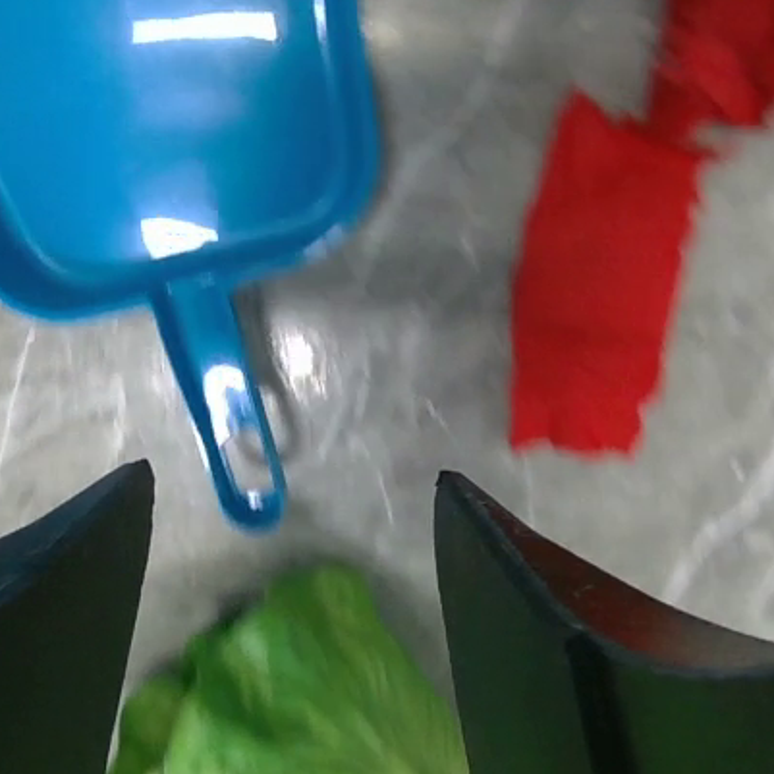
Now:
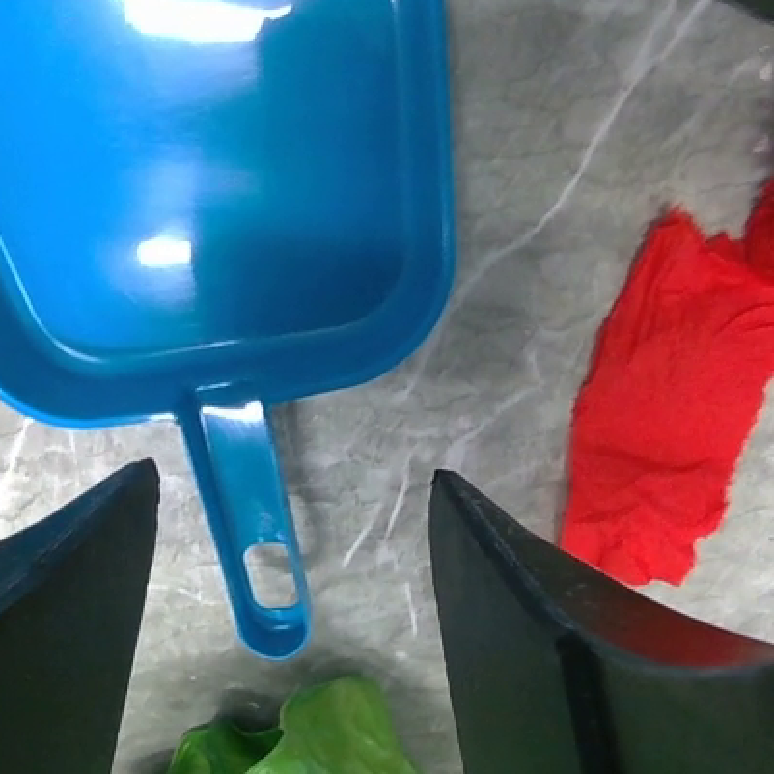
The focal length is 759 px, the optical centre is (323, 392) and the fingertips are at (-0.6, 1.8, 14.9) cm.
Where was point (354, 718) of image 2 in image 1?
[338, 599]
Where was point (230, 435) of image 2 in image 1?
[202, 333]
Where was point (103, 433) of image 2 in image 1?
[94, 341]
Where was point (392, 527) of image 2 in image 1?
[360, 418]
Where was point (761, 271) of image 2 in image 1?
[664, 147]
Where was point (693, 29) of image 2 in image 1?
out of view
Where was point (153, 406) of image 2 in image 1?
[134, 308]
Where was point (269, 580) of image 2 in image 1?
[252, 476]
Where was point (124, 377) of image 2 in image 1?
[107, 287]
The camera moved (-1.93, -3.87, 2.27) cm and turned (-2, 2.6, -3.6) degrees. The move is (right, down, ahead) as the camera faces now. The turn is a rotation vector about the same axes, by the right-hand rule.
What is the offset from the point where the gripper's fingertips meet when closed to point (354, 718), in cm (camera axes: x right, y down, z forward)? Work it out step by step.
In image 1: (338, 599)
Lens distortion: small
Without the rotation = (338, 599) rotated by (2, -2.6, 3.6) degrees = (291, 570)
Shift in y = 570 − 718 = -148 px
Pixels from centre = 570 − 392 = 178 px
Depth = (focal length × move down − pixels from centre × move ahead) ÷ shift = (759 × (-3.87) − 178 × 2.27) ÷ (-148) = (-2937.33 − 404.06) ÷ (-148) = -3341.39 ÷ (-148) = 22.6 cm
Right of the camera = (x − centre x) × depth ÷ focal length = (354 − 323) × 22.6 ÷ 759 = 0.9 cm
Down from the camera = (y − centre y) × depth ÷ focal length = (718 − 392) × 22.6 ÷ 759 = 9.7 cm
From the fingertips = (right, down, depth) − fingertips = (0.9, 9.7, 22.6) − (-0.6, 1.8, 14.9) = (1.5, 7.9, 7.7) cm
Is that point where the fingertips would close? no
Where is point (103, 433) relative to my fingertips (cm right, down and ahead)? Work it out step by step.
In image 1: (94, 341)
Lens distortion: small
Without the rotation = (94, 341) rotated by (2, -2.6, 3.6) degrees = (60, 298)
Shift in y = 298 − 433 = -135 px
Pixels from centre = 298 − 392 = -94 px
Depth = (focal length × move down − pixels from centre × move ahead) ÷ shift = (759 × (-3.87) − (-94) × 2.27) ÷ (-135) = (-2937.33 − (-213.38)) ÷ (-135) = -2723.95 ÷ (-135) = 20.2 cm
Right of the camera = (x − centre x) × depth ÷ focal length = (103 − 323) × 20.2 ÷ 759 = -5.9 cm
Down from the camera = (y − centre y) × depth ÷ focal length = (433 − 392) × 20.2 ÷ 759 = 1.1 cm
From the fingertips = (right, down, depth) − fingertips = (-5.9, 1.1, 20.2) − (-0.6, 1.8, 14.9) = (-5.3, -0.7, 5.3) cm
Is that point where the fingertips would close? no
